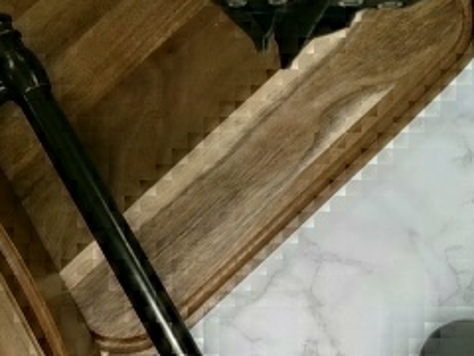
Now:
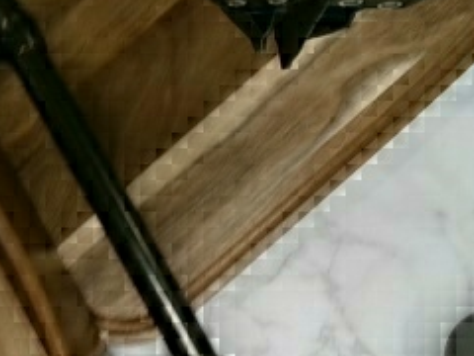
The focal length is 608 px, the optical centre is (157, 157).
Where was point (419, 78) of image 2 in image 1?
[388, 109]
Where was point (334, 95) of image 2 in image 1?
[312, 126]
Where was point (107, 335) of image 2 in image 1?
[108, 353]
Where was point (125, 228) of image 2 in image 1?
[123, 250]
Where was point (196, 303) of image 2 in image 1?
[191, 319]
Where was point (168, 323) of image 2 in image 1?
[165, 338]
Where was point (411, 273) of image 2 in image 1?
[387, 288]
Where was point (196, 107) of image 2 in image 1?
[184, 139]
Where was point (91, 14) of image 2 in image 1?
[88, 53]
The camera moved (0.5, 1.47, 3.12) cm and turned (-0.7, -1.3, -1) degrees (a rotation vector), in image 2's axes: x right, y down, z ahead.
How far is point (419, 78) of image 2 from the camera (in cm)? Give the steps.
Match in image 1: (388, 109)
Lens distortion: small
Corrected for the turn = (388, 109) rotated by (0.7, 1.3, 1) degrees = (405, 105)
Parallax in y = 105 - 78 = 27 px
Pixels from centre = 105 - 157 = -52 px
Depth = (focal length * move down - pixels from centre * move ahead) / parallax = (608 * 1.47 - (-52) * 3.12) / 27 = (893.76 - (-162.24)) / 27 = 1056 / 27 = 39.1 cm
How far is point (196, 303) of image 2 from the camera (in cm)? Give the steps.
Match in image 1: (191, 319)
Lens distortion: small
Corrected for the turn = (191, 319) rotated by (0.7, 1.3, 1) degrees = (202, 312)
Parallax in y = 312 - 303 = 9 px, too small to triangulate
Depth ≈ 38.8 cm
